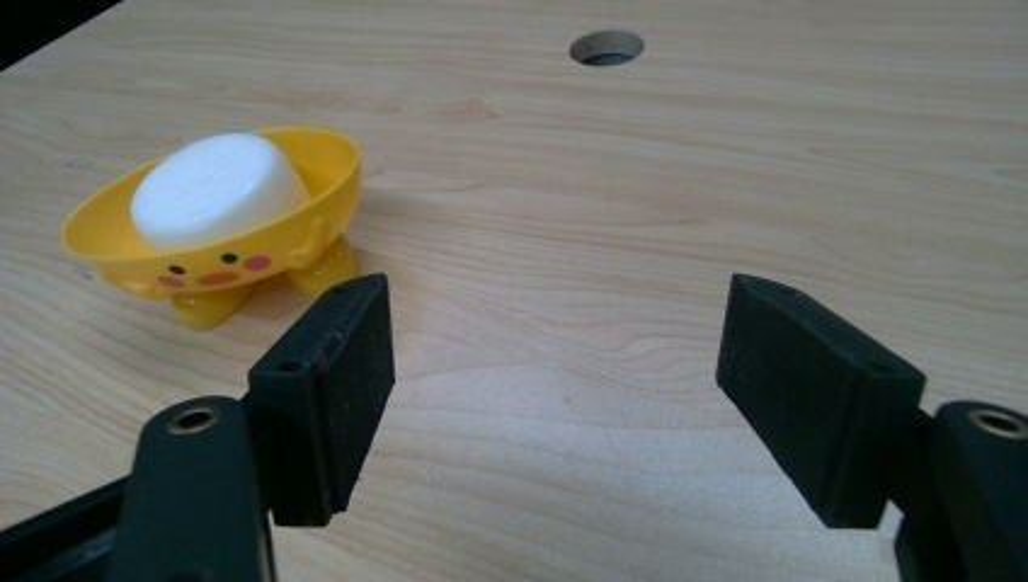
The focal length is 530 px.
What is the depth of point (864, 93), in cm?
28.6
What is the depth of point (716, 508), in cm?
16.7
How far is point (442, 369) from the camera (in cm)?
21.3
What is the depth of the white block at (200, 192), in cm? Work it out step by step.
Actual size ≈ 6.4 cm
Edge pixels: (131, 216), (289, 163)
Size in pixels = √((289 - 131)² + (216 - 163)²) = 167 px
Distance = focal length × actual size / size in pixels = 530 × 6.4 / 167 = 20.3 cm
